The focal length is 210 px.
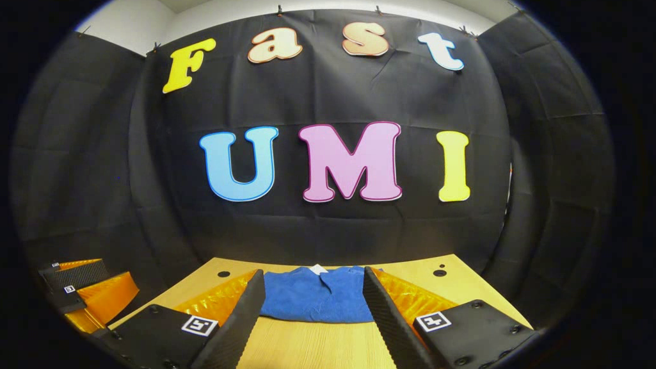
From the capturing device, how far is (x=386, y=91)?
2.260 feet

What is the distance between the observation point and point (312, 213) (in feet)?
2.533

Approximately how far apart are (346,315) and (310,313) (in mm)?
98

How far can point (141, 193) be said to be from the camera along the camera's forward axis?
0.619 metres

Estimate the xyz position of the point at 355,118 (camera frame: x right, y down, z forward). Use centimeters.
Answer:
(10.5, -27.3, 70.9)

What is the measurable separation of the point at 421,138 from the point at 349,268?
64.4 cm

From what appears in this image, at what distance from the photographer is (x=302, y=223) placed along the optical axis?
2.564 ft

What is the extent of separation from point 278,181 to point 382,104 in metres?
0.515

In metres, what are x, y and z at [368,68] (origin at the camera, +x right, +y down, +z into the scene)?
(0.172, -0.515, 0.677)

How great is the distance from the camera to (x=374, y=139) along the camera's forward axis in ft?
2.349

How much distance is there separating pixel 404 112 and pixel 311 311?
2.664ft

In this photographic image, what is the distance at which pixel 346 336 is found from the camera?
0.370 meters

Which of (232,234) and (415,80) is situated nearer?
(415,80)

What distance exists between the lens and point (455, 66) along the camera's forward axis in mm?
658

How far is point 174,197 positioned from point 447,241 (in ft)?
4.180

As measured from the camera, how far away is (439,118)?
695mm

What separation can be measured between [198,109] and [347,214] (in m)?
0.806

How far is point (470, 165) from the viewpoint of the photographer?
71.4cm

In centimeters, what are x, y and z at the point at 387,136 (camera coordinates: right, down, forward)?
(22.1, -19.6, 71.2)
